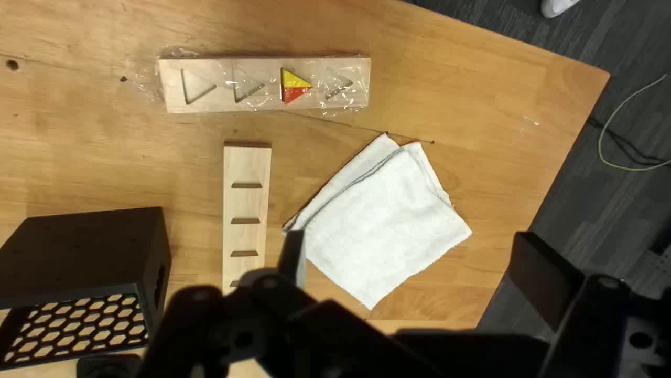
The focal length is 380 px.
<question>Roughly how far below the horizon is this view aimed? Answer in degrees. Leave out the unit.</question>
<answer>59</answer>
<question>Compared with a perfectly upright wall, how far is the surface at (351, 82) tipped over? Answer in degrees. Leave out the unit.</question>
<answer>89</answer>
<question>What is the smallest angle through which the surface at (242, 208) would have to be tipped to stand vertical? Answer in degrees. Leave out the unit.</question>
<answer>85</answer>
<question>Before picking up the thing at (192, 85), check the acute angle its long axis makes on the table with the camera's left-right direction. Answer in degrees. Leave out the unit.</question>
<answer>3</answer>
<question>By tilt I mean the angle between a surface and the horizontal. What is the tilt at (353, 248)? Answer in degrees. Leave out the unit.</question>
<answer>3</answer>
